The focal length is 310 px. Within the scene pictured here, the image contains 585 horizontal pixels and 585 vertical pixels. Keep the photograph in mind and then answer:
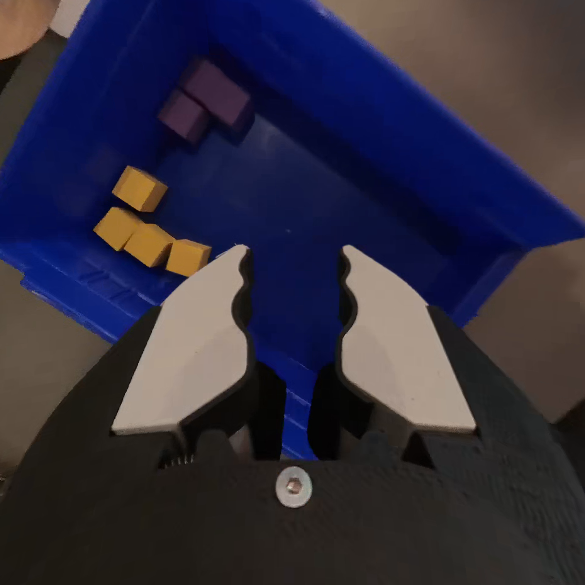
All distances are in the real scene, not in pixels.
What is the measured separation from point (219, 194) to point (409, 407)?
0.241m

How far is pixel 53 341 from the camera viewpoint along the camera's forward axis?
0.976 feet

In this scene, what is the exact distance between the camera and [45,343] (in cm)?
29.8

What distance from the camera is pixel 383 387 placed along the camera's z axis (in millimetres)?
70

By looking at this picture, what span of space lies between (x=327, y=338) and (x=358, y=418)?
0.723 ft

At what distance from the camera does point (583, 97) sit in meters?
0.241

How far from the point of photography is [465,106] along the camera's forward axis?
24.5 centimetres

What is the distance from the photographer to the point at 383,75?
157mm

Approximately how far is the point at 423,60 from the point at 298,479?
0.304 metres

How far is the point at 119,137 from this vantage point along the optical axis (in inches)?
8.43

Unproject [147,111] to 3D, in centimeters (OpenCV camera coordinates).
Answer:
(-10.5, -13.2, 21.9)

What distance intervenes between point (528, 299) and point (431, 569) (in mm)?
312

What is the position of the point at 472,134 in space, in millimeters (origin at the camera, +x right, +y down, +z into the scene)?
(94, -83, 156)

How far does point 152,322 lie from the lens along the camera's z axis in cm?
8.9

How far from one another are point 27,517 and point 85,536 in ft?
0.045

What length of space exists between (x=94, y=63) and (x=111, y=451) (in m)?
0.200

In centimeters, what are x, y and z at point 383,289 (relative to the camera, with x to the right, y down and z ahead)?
(2.9, -0.1, 9.9)

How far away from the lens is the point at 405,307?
92 millimetres
